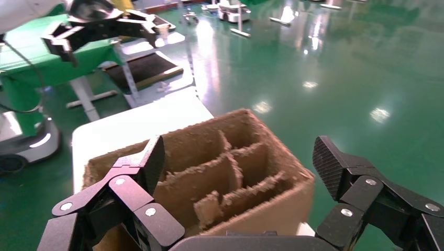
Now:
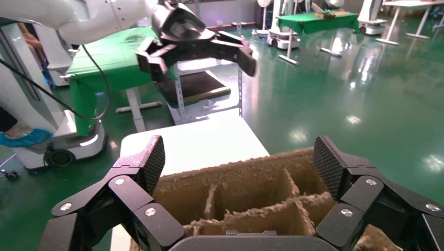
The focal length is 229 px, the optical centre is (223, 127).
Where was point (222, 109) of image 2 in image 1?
[177, 89]
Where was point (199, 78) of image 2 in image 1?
[150, 60]
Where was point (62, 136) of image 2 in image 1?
[7, 140]
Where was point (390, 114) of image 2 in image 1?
[336, 75]
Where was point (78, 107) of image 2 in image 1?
[17, 106]
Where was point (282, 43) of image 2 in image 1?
[233, 16]
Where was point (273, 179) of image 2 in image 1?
[212, 144]
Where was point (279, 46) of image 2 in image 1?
[230, 19]
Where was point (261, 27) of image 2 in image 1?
[210, 2]
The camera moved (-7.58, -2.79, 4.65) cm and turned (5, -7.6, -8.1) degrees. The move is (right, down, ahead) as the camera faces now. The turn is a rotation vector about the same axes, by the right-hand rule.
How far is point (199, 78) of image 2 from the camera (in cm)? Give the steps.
Match in image 1: (150, 60)
Lens distortion: small
Without the rotation = (150, 60) rotated by (-5, 7.6, 8.1) degrees = (192, 76)
Disparity in x = 192 - 199 = -7 px, too small to triangulate
Estimated depth ≈ 224.3 cm
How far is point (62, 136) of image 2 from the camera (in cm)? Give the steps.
Match in image 1: (7, 140)
Lens distortion: small
Without the rotation = (7, 140) rotated by (-5, 7.6, 8.1) degrees = (57, 132)
Disparity in x = 57 - 62 = -5 px, too small to triangulate
Estimated depth ≈ 173.4 cm
